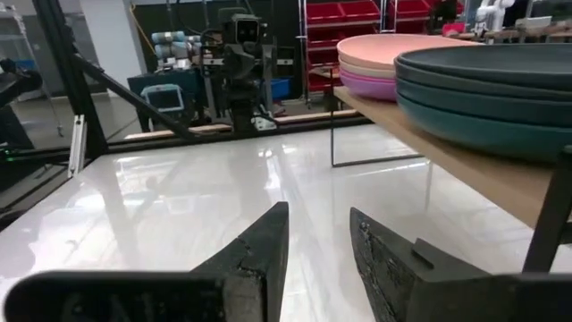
horizontal and vertical fingertip correction for the purple plate at <370, 88>	Right by 90 millimetres, up by 16 millimetres.
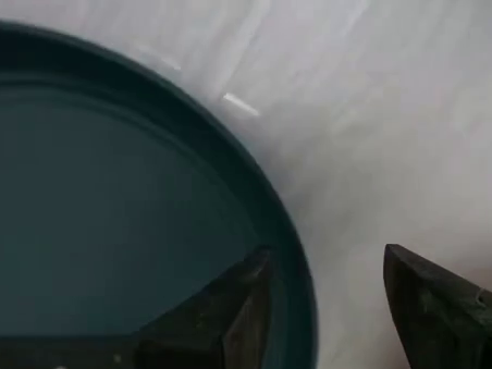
horizontal and vertical fingertip correction for the dark plate at <113, 200>	Left by 85 millimetres, up by 6 millimetres.
